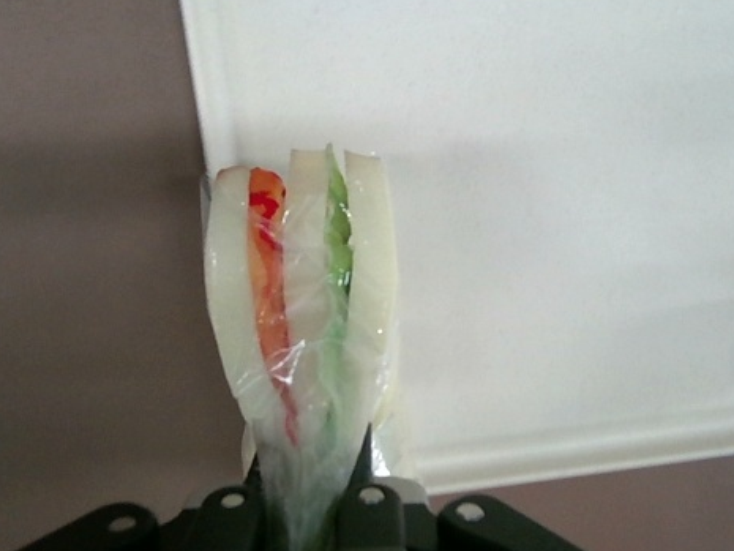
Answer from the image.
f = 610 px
I'd like the distance from the camera to the cream tray at (605, 141). Answer in meters.
=> 0.255 metres
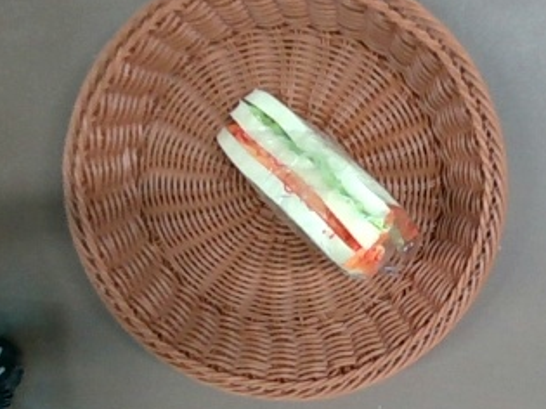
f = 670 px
I'd like the distance from the camera to the basket at (169, 224). Answer in meters.
=> 0.502 metres
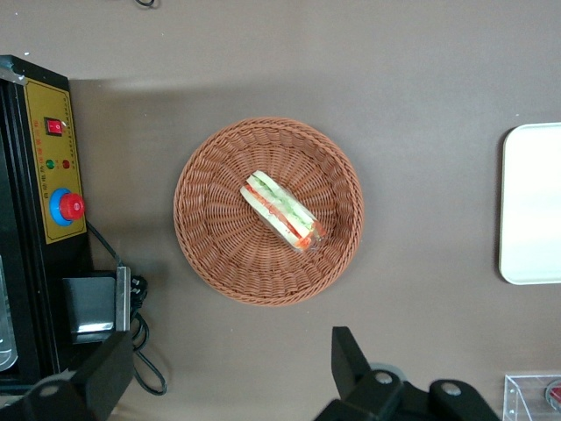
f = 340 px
I'd like the distance from the camera to the basket at (220, 254). Answer in meters.
=> 0.576 metres
